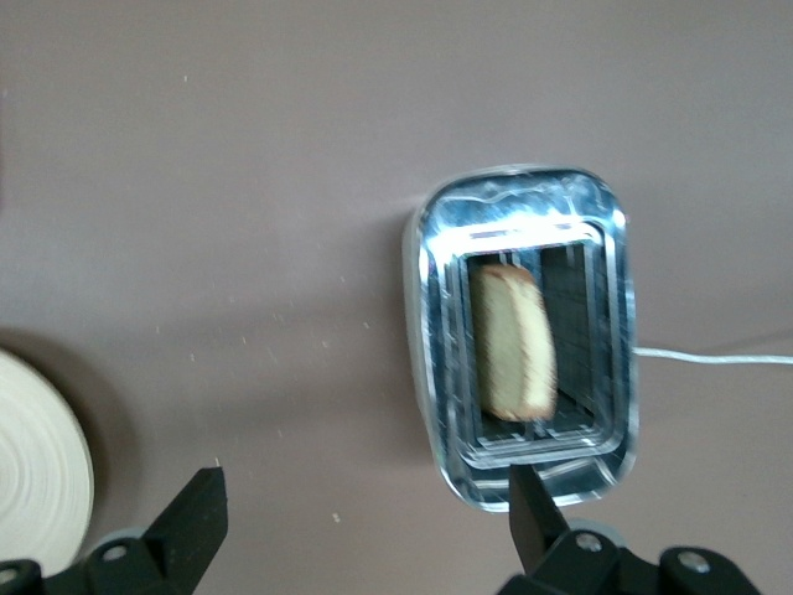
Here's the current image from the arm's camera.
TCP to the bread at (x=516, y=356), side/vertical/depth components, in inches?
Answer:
right: 3.6, up: 0.1, forward: 6.4
